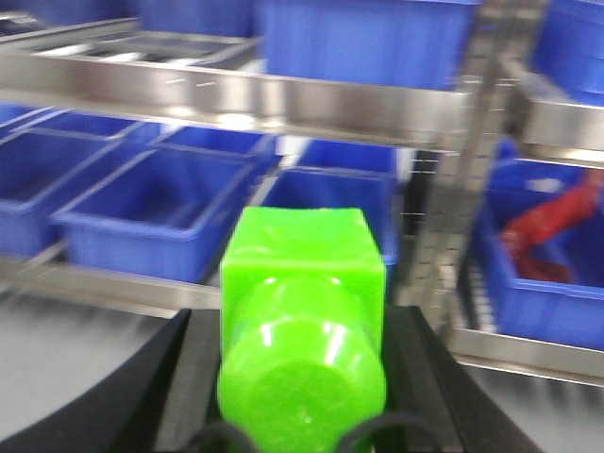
Which of the two, the bright green block seen at 302,284 or pixel 124,276, is further from the camera? Reply in plain English. Answer: I think pixel 124,276.
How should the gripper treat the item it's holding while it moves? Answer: Keep a steady grip on the bright green object and move smoothly so it doesn't slip out.
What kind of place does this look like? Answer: It looks like a storage area with metal shelving on a smooth grey floor.
Which would the camera see as farther away: pixel 44,227 or pixel 372,355? Reply in plain English. Answer: That's pixel 44,227.
Range to pixel 47,324? (in centimeters) Round it. Reply in plain English. Answer: It's about 159 cm away.
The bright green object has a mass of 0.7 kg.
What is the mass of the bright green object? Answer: 0.7 kg
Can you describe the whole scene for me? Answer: A bright green object with a rounded front is held between dark gripper fingers in the foreground. Behind it, out of focus, are metal shelves with blue bins on them. One bin on the right has something red or orange in it.
